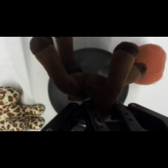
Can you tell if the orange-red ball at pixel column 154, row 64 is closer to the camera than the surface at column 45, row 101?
yes

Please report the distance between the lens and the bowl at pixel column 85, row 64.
19.6 cm

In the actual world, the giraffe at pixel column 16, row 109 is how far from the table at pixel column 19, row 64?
10.9 cm

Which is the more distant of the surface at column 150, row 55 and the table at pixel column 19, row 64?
the table at pixel column 19, row 64

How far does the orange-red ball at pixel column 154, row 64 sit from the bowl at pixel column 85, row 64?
14.1 cm

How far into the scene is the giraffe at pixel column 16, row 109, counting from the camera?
22.0 cm

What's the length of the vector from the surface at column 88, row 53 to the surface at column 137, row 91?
20.3 cm

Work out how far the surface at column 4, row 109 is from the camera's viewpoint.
20.4 cm

